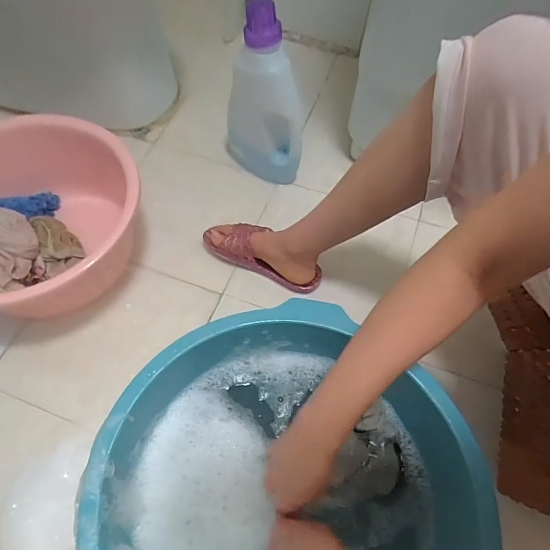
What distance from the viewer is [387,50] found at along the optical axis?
0.58 meters

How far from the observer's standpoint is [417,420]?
459 mm

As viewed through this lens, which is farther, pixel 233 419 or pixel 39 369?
pixel 39 369

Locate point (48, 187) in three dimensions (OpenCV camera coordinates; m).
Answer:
(-0.436, -0.163, 0.720)

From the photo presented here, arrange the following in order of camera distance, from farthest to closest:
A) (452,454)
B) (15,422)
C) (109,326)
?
(109,326) → (15,422) → (452,454)

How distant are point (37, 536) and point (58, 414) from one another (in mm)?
168

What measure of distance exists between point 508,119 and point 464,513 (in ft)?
1.32

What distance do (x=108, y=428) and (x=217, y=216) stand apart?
0.49m

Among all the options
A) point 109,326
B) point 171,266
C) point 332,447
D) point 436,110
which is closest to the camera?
point 332,447

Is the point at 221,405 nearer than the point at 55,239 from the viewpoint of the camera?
Yes

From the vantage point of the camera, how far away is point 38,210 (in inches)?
28.26

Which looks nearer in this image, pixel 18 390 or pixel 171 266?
pixel 18 390

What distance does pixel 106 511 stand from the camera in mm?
331

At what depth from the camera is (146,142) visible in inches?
34.63

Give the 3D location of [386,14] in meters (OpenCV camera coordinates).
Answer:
(0.129, -0.303, 0.499)

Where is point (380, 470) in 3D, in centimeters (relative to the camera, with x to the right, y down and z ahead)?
(12.5, 23.7, 43.3)

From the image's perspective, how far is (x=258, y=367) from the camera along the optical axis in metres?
0.49

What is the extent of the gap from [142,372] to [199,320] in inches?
11.03

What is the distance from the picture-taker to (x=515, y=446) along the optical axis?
0.48 metres

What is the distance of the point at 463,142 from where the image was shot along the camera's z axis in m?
0.40

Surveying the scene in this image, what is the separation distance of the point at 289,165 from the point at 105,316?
0.45m

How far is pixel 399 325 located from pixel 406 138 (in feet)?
0.79

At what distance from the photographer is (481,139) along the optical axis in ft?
1.27
